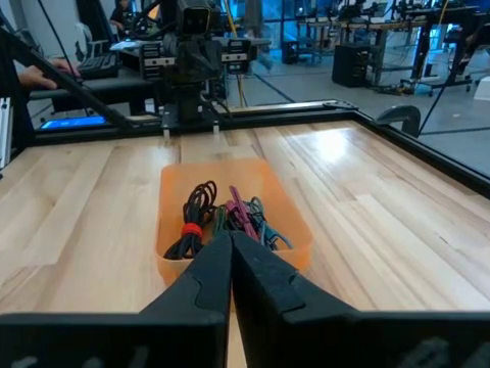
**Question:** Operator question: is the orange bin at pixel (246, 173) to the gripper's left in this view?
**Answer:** no

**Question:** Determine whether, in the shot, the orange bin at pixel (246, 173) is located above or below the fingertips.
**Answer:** above

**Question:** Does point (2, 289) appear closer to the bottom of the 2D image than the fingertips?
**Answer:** yes

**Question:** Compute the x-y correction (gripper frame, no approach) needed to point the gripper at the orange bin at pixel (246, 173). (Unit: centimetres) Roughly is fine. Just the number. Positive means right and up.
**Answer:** 5, -8

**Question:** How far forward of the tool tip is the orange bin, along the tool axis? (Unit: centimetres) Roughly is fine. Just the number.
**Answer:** 30

